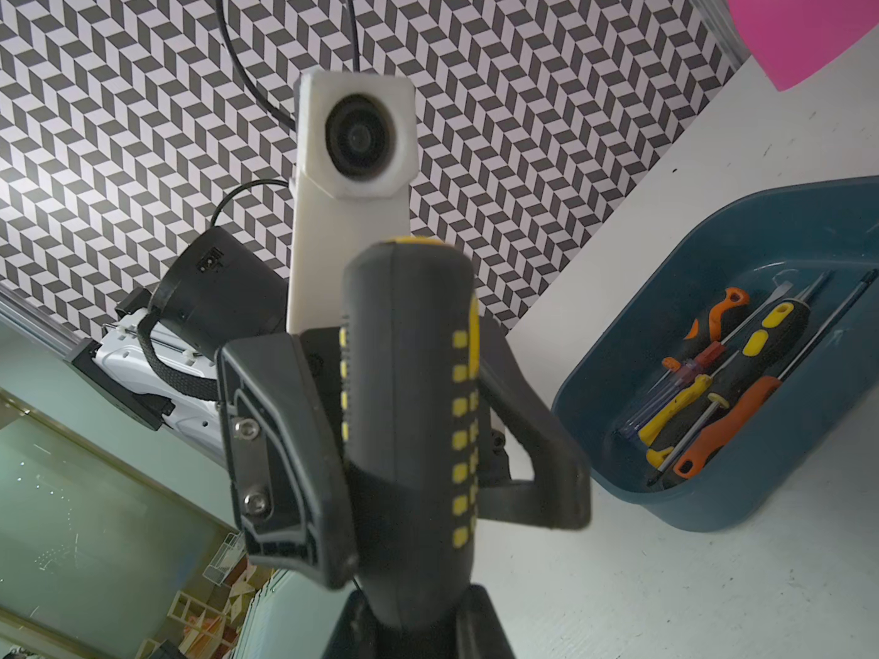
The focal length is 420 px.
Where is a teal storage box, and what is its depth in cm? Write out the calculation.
Position in the image: (847, 227)
Edge pixels: (675, 249), (847, 411)
Size in pixels = √((847 − 675)² + (411 − 249)²) = 236 px
Real size ≈ 16.0 cm
Distance = focal length × real size ÷ size in pixels = 420 × 16.0 ÷ 236 = 28.5 cm
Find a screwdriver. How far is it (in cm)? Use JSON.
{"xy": [780, 330], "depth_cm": 28.4}
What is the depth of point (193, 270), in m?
0.20
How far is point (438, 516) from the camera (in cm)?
6.5
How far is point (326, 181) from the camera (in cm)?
13.4
